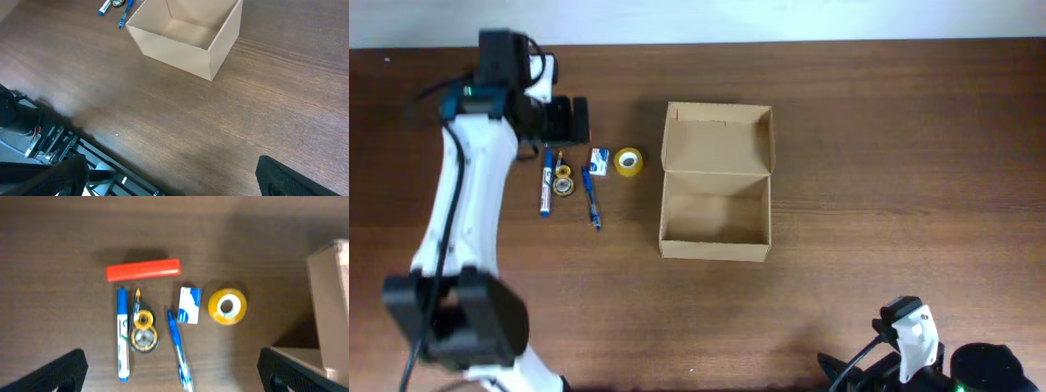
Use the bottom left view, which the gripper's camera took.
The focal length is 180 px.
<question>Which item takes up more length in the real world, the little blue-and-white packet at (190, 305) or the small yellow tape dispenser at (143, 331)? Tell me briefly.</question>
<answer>the small yellow tape dispenser</answer>
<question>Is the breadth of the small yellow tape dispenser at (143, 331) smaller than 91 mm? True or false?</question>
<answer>True</answer>
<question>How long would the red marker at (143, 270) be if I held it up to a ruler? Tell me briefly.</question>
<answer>Around 105 mm, longest side.</answer>
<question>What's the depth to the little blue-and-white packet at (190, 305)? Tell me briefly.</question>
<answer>About 270 mm.</answer>
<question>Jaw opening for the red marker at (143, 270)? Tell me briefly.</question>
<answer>Best guess: 24 mm.</answer>
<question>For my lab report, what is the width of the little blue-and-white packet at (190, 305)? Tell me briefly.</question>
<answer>Probably around 31 mm.</answer>
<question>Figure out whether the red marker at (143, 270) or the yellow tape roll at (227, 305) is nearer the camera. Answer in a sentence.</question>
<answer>The red marker is closest.</answer>
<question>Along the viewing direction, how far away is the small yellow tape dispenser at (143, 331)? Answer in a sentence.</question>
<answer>It's roughly 269 mm from the lens.</answer>
